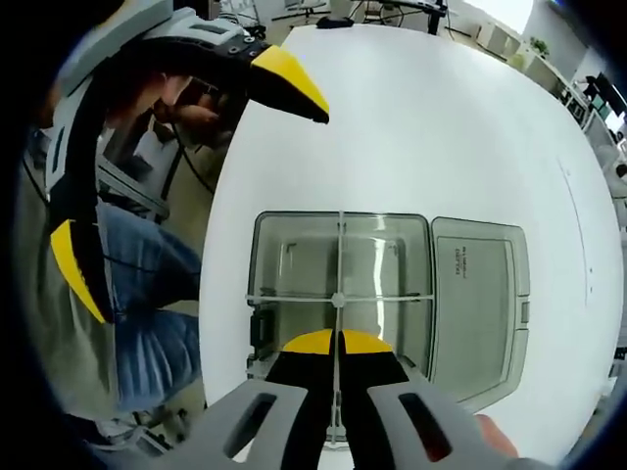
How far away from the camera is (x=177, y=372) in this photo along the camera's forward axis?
0.236 m

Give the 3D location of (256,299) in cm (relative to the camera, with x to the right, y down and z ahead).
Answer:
(-4.6, 3.8, 11.9)

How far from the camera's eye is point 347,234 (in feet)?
0.572

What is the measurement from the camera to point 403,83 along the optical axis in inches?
9.17

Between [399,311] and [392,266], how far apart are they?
0.038 meters

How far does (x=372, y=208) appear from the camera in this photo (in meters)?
0.181

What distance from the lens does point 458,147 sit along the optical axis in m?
0.196

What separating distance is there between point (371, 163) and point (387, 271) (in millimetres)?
107

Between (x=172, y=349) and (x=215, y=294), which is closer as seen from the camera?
(x=215, y=294)

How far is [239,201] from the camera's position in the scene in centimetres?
19.2

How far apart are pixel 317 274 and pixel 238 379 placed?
128mm

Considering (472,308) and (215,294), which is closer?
(472,308)

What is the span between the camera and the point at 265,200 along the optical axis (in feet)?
0.623

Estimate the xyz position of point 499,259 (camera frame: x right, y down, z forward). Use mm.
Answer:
(158, 20, 144)

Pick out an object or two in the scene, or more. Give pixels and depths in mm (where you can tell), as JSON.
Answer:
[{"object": "white worktop", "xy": [421, 127], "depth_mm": 205}, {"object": "clear divider", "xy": [339, 257]}, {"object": "transparent box fixture", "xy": [294, 235]}]

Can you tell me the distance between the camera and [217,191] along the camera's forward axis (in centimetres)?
19.8

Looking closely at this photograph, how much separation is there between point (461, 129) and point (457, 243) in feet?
0.579

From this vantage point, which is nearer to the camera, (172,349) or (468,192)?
(468,192)
